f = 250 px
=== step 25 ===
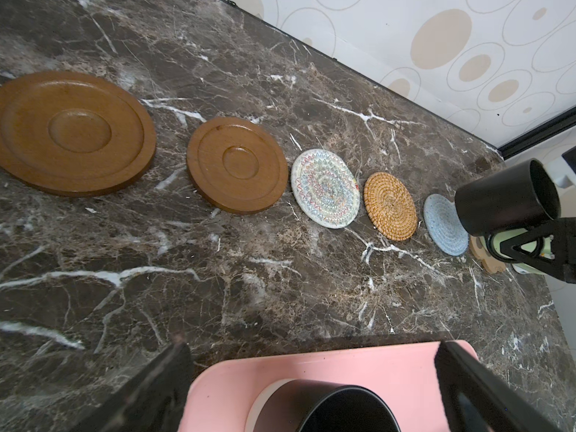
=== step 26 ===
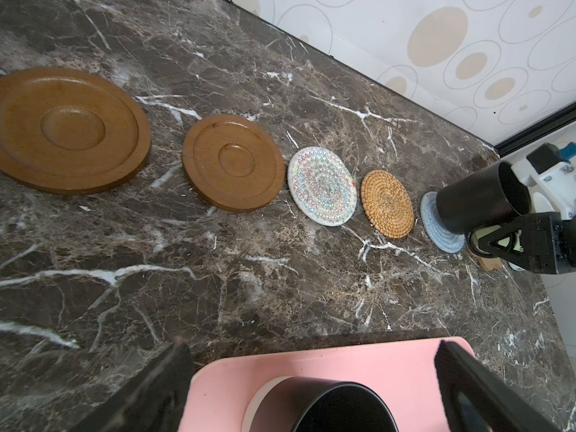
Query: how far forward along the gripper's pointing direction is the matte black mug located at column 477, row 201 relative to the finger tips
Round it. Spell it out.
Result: twenty-seven centimetres
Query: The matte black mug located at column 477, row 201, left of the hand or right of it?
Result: right
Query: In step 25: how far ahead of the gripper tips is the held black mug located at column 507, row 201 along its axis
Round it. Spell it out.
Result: twenty-four centimetres
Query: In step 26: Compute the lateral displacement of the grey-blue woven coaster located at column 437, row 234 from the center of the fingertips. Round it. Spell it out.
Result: right: twenty-one centimetres
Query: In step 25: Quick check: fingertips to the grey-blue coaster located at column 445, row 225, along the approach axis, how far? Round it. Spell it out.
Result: thirty-two centimetres
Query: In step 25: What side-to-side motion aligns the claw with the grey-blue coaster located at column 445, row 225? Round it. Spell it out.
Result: right: twenty-three centimetres
